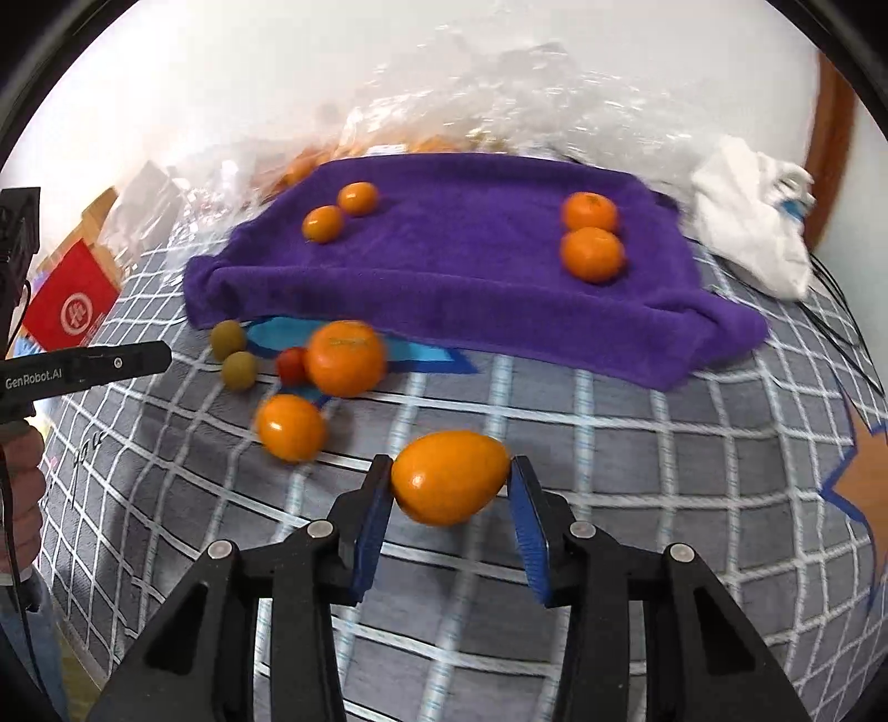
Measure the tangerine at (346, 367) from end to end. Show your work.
Real size ~ 3.9 cm
Endpoints: (346, 320), (346, 397)
Size in pixels = 397 - 320 = 77 px
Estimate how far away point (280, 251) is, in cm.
25.5
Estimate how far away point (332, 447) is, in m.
0.157
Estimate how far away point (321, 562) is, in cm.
6.8
